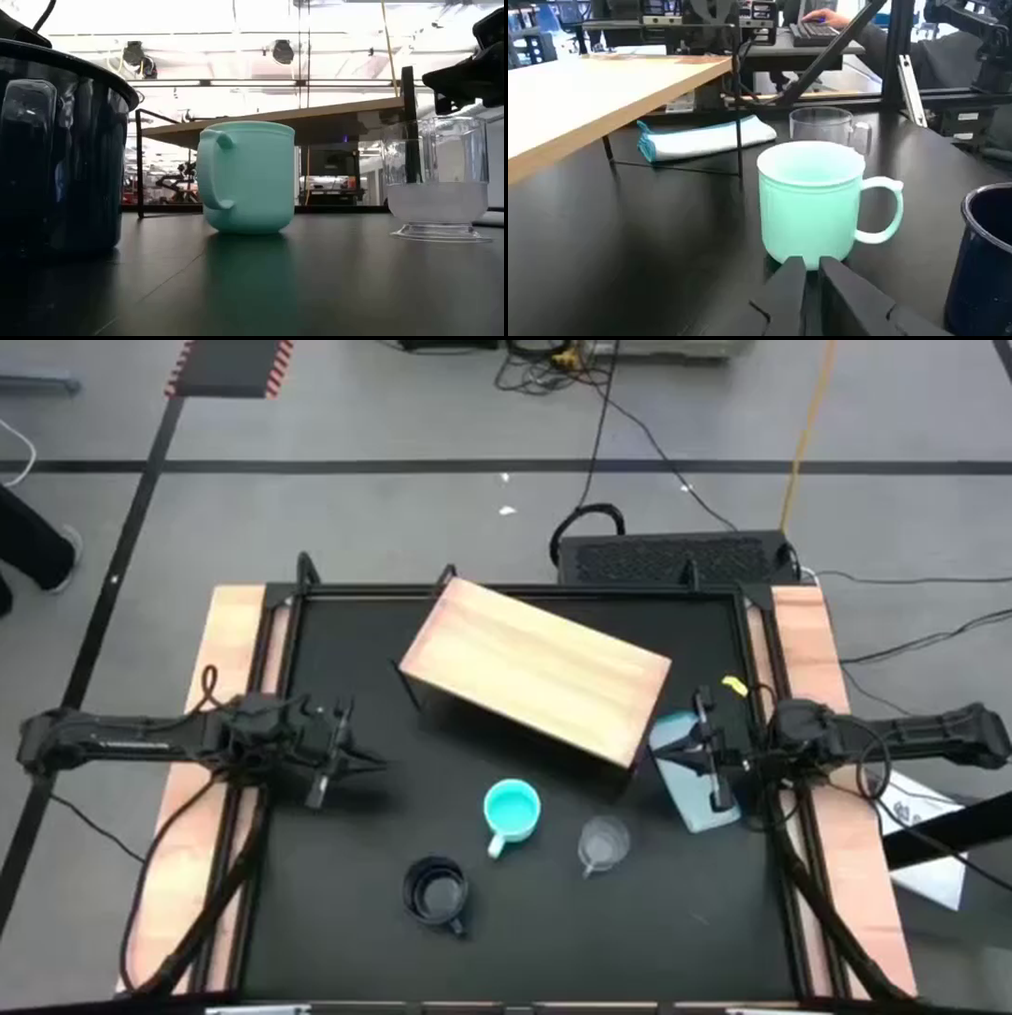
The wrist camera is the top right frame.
fingertips to the turquoise mug @ (x=812, y=215), forward component along the gripper's axis only?
A: 6.3 in
B: 9.2 in
A
Sighting down the gripper, is the turquoise mug @ (x=812, y=215) within 0.7 in of that line?
A: Yes
B: No
B
